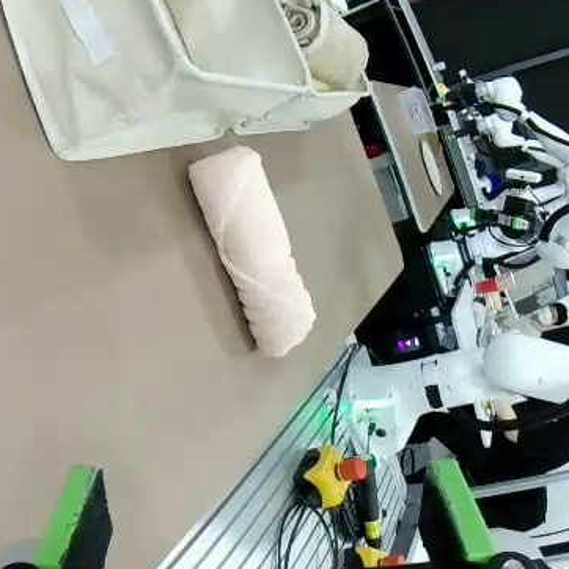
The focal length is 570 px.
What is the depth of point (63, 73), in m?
0.395
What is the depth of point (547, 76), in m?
3.375
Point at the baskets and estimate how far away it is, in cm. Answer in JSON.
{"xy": [120, 43], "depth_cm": 36.7}
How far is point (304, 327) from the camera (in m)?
0.584
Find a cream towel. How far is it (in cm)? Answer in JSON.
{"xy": [252, 252], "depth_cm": 55.7}
